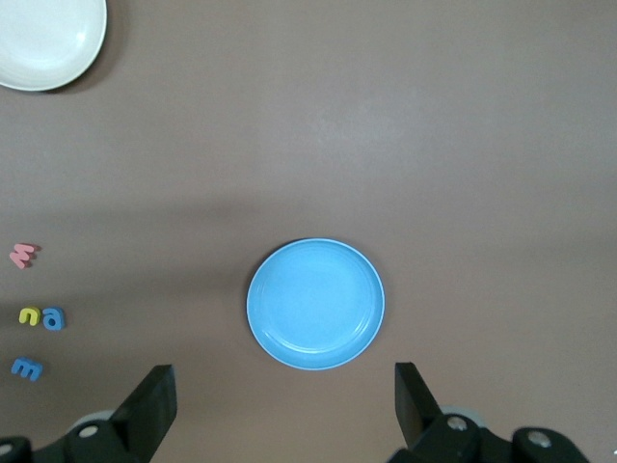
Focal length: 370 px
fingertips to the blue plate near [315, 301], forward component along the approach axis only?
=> To be level with the blue plate near [315, 301], the gripper must still advance 14.8in.
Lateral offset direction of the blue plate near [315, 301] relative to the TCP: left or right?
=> The side of the gripper that the blue plate near [315, 301] is on is the right.
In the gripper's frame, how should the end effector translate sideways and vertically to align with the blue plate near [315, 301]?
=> To line the gripper up with the blue plate near [315, 301] in its own frame, it should move 0.9in to the right and 3.3in down.
